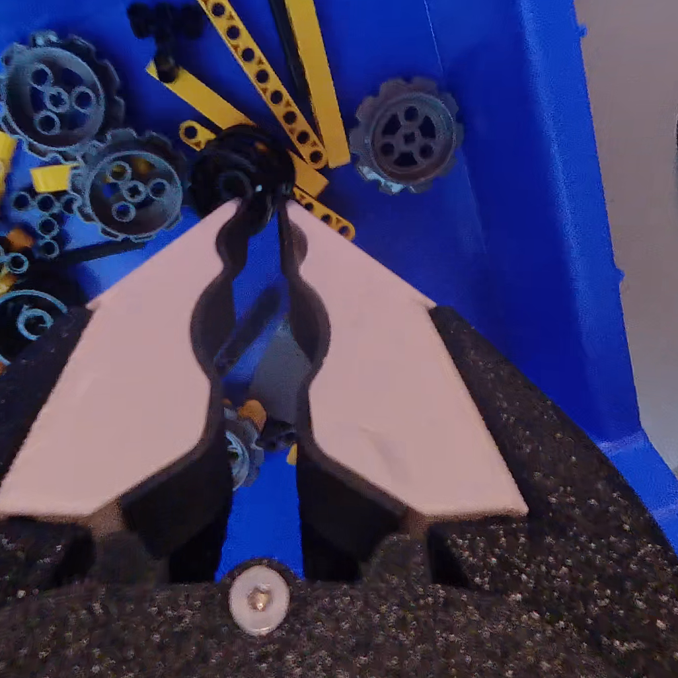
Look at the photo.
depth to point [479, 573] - 7 centimetres
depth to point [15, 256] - 16 centimetres
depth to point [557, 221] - 17 centimetres
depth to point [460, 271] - 22 centimetres
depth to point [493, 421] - 8 centimetres
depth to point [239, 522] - 23 centimetres
